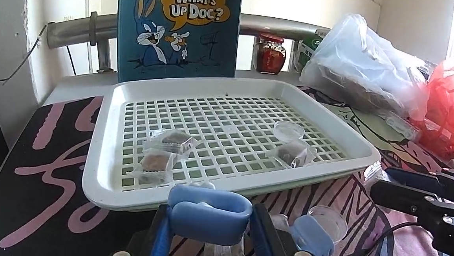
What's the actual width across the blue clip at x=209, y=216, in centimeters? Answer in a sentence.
Width-wise, the blue clip at x=209, y=216 comes in at 2.6cm.
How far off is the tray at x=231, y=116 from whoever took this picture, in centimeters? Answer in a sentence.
The range from the camera to the tray at x=231, y=116 is 33.6cm.
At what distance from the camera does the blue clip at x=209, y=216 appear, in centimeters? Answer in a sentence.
In camera coordinates, the blue clip at x=209, y=216 has a depth of 10.8cm.
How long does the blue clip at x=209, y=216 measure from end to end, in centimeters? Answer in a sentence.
Tip to tip, the blue clip at x=209, y=216 measures about 3.8cm.
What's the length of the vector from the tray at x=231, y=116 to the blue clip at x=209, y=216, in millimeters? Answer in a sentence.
distance from the tray at x=231, y=116 to the blue clip at x=209, y=216 is roughly 242mm
